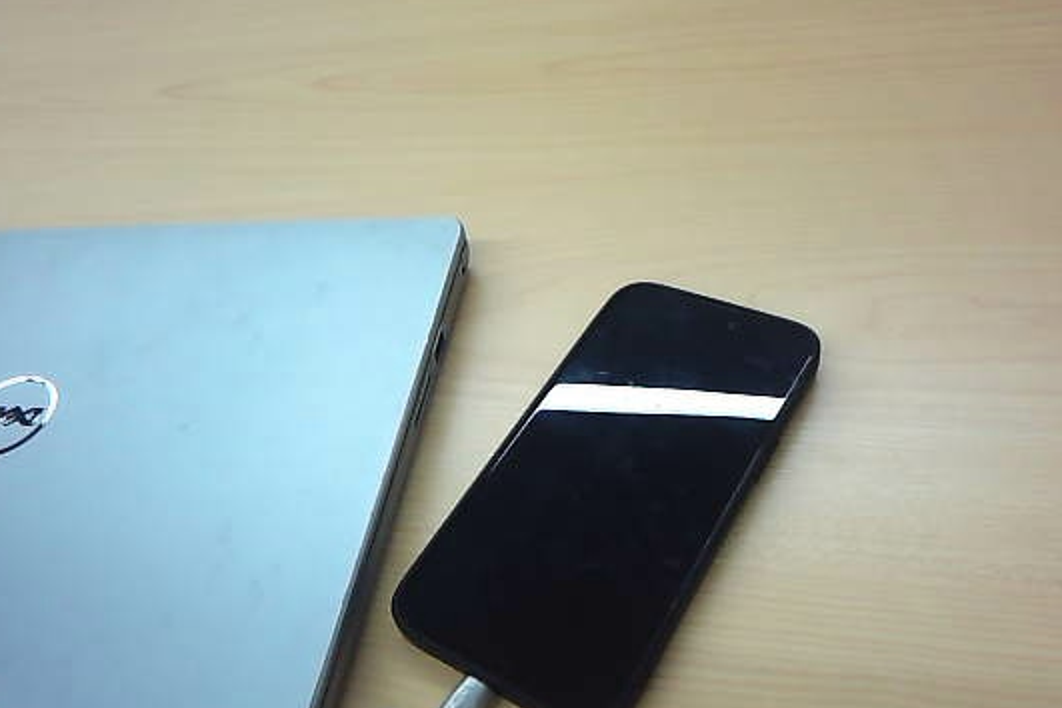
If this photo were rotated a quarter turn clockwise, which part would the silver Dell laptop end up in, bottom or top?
top
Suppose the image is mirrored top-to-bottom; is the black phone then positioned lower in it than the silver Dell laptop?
no
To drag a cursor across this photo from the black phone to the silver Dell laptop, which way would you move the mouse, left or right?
left
